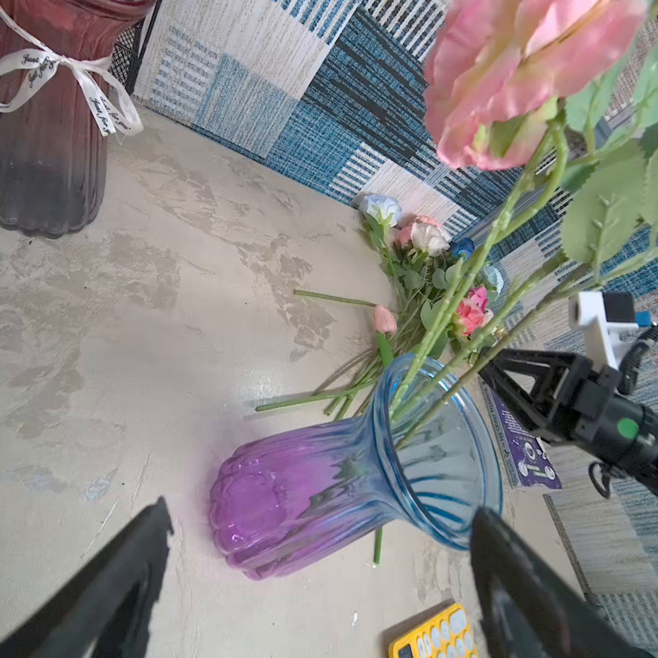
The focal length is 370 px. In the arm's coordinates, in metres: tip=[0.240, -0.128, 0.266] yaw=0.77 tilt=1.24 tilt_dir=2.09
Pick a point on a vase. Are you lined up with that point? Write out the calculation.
Vase: at (306, 487)
Where the gripper would land if it went straight down: (96, 604)
Offset right in the picture ≈ 0.081 m
Offset up in the picture ≈ 0.053 m
Picture right, in the arm's axes = (cos(yaw), sin(yaw)) = (cos(0.77), sin(0.77)) = (0.718, 0.696)
Picture up, in the arm's axes = (-sin(yaw), cos(yaw)) = (-0.696, 0.718)
Move = offset right × picture right + offset up × picture up = 0.081 × (0.718, 0.696) + 0.053 × (-0.696, 0.718) = (0.021, 0.094) m
Goal = tip + move = (0.240, -0.128) + (0.021, 0.094) = (0.261, -0.034) m
Length of the move = √(0.021² + 0.094²) = 0.096 m
Lined up (within 0.02 m)? 0.096 ≥ 0.02, so no
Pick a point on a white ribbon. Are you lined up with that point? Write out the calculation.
White ribbon: at (39, 60)
Where the gripper would land if it went straight down: (96, 604)
Offset right in the picture ≈ -0.154 m
Offset up in the picture ≈ 0.244 m
Picture right, in the arm's axes = (cos(yaw), sin(yaw)) = (cos(0.77), sin(0.77)) = (0.718, 0.696)
Picture up, in the arm's axes = (-sin(yaw), cos(yaw)) = (-0.696, 0.718)
Move = offset right × picture right + offset up × picture up = -0.154 × (0.718, 0.696) + 0.244 × (-0.696, 0.718) = (-0.280, 0.068) m
Goal = tip + move = (0.240, -0.128) + (-0.280, 0.068) = (-0.040, -0.060) m
Length of the move = √((-0.280)² + 0.068²) = 0.288 m
Lined up (within 0.02 m)? 0.288 ≥ 0.02, so no
